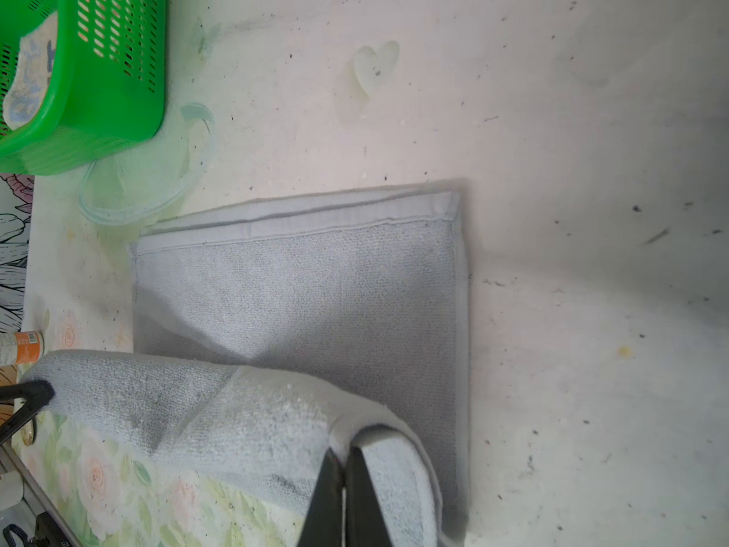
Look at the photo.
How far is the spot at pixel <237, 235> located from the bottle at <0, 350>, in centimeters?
roughly 43.6 cm
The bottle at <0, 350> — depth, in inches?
15.2 in from the camera.
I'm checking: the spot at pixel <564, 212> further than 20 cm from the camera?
no
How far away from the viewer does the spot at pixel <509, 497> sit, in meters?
0.164 m from the camera.
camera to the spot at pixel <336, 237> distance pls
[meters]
It's 0.216 m away.
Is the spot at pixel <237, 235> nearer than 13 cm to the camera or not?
no
